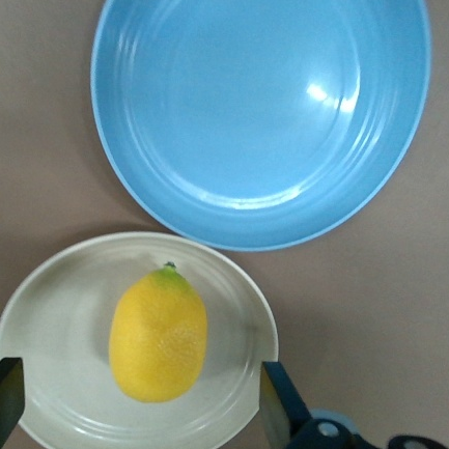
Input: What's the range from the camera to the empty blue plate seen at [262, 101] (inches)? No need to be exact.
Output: 10in
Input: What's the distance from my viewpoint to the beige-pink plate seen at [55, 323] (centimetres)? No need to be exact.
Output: 28cm
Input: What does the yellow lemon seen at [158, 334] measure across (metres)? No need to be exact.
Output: 0.06m
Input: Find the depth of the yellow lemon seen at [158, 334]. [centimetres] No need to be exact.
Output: 23cm
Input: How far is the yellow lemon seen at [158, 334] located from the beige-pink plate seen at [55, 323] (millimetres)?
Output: 88mm
